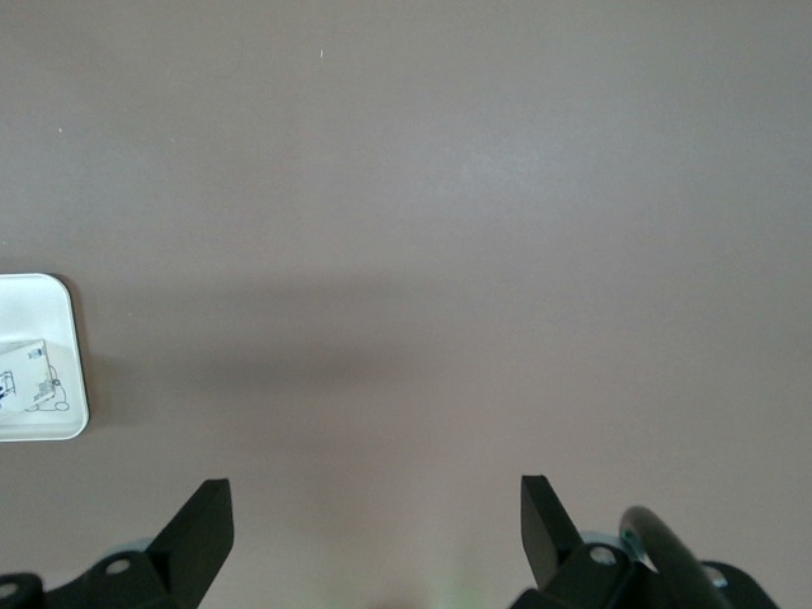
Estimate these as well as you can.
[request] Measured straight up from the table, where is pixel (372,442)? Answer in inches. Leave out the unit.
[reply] 0.0
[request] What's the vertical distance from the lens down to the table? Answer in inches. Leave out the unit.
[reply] 23.6
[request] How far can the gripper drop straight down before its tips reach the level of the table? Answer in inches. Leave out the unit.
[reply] 17.7
